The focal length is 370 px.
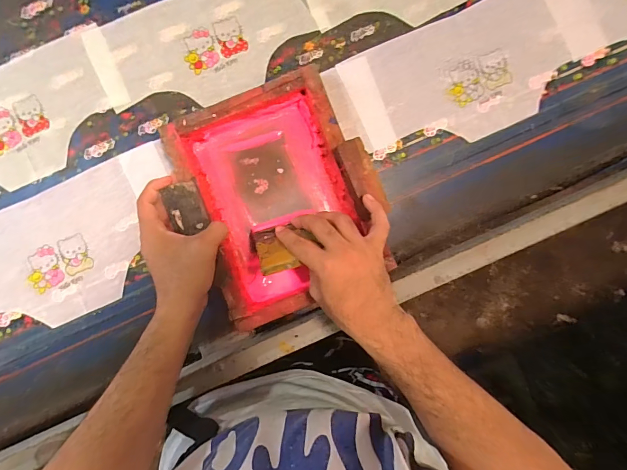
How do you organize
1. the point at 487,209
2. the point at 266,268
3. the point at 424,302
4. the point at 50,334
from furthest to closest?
the point at 424,302, the point at 487,209, the point at 50,334, the point at 266,268

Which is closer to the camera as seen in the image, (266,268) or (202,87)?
(266,268)

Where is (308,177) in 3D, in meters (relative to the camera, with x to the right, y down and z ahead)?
(-0.008, -0.076, 0.486)

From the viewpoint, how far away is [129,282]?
0.463 m

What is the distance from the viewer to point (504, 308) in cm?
154.4

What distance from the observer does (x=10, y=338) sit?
0.441m

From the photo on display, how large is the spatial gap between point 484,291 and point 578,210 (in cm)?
111.2

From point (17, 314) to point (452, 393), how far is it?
523 mm

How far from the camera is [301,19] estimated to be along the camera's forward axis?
0.492 meters

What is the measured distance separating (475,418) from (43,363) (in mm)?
504

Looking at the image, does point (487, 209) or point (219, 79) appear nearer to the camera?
point (219, 79)

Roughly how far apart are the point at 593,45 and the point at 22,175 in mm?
777

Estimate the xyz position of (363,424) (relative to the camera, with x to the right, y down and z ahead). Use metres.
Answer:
(0.049, 0.192, 0.379)

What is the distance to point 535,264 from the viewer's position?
1.652 metres

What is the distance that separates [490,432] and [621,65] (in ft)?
1.699

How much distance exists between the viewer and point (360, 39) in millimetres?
500

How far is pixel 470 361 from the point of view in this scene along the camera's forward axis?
57.22 inches

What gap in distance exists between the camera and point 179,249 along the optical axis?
1.235 feet

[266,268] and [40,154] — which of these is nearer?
[266,268]

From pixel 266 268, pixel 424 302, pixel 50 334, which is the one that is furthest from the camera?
pixel 424 302

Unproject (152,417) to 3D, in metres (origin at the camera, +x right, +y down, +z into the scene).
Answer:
(-0.153, 0.173, 0.338)

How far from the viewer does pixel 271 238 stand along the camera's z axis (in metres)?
0.441

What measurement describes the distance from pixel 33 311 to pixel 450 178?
57.4 centimetres
